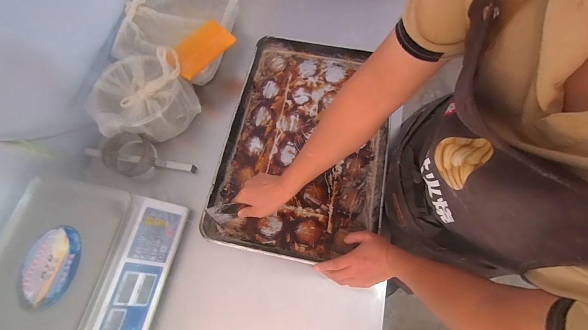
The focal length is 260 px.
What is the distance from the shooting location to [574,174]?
0.171 m

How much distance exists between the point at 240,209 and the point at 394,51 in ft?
1.429

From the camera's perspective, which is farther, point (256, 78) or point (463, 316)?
point (256, 78)

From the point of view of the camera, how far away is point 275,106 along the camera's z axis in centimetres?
73.9

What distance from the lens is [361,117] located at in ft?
1.364

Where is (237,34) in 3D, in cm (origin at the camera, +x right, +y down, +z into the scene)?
(-19.0, -44.0, 87.2)

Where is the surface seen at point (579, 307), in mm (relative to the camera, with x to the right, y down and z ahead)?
(210, 104, 190)

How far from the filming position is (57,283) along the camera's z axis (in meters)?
0.495

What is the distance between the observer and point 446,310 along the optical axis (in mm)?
319

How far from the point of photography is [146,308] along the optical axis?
0.542 m

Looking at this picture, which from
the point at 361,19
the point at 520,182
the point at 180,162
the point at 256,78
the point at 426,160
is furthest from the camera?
the point at 361,19

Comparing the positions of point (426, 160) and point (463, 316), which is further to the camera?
point (426, 160)

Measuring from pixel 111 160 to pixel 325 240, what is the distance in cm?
57.8

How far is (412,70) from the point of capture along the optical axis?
0.332 meters

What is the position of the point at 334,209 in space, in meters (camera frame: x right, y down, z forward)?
(0.102, 0.112, 0.647)

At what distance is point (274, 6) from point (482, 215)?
1.030 m

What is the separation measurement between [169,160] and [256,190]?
27.8 centimetres

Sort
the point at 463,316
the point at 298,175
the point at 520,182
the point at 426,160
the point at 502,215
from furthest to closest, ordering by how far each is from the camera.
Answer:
the point at 298,175 > the point at 426,160 > the point at 463,316 > the point at 502,215 > the point at 520,182

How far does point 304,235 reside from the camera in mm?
625

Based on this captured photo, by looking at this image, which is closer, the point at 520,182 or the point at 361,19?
the point at 520,182

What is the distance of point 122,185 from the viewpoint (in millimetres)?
666

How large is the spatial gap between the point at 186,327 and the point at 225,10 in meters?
0.817

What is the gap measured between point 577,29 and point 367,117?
26.0 cm
